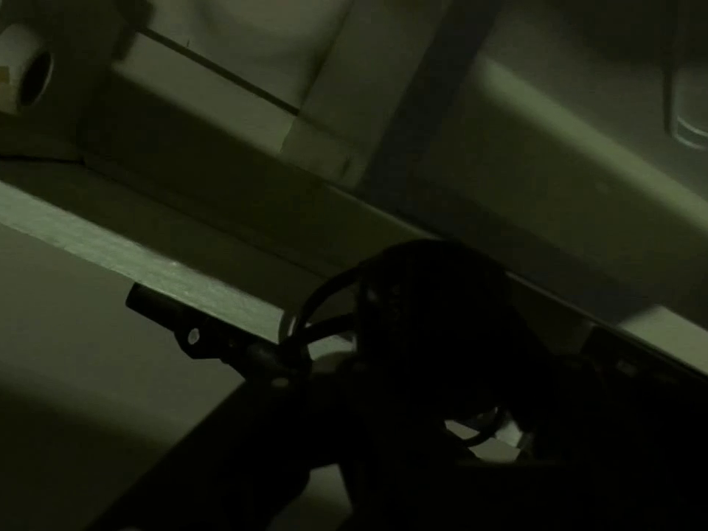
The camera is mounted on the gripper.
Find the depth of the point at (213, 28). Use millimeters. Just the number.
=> 513
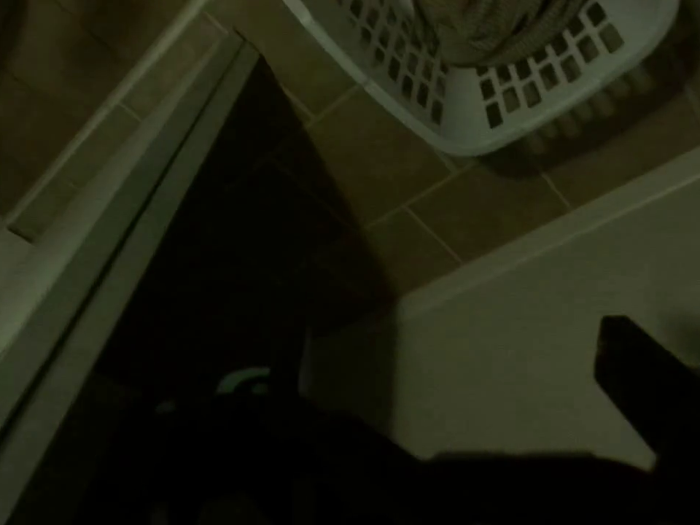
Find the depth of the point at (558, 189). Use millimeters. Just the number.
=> 1253
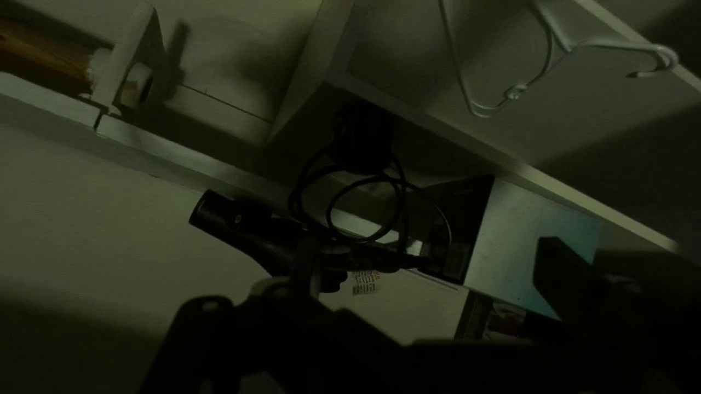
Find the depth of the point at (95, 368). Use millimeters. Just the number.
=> 613
